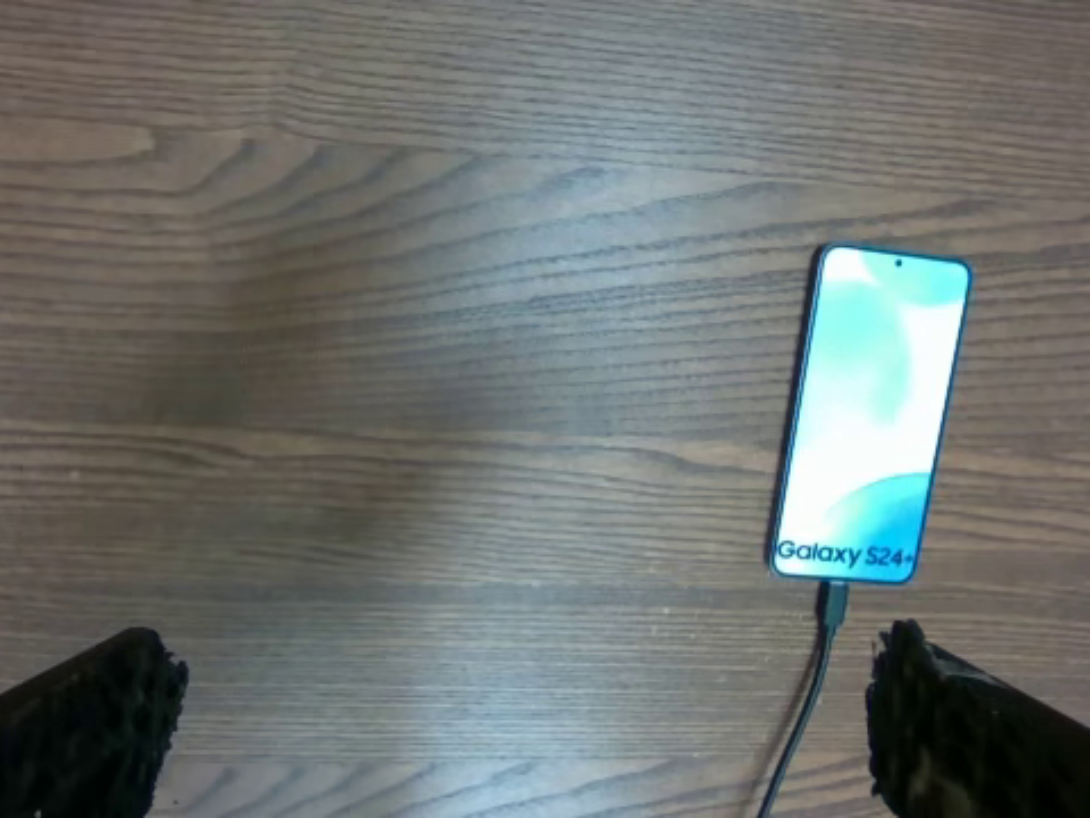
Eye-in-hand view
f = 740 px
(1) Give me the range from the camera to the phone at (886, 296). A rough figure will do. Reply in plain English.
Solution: The phone at (886, 296) lies at roughly 34 cm from the camera.
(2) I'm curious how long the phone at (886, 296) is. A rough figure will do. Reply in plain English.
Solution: In real life, the phone at (886, 296) is about 15 cm long.
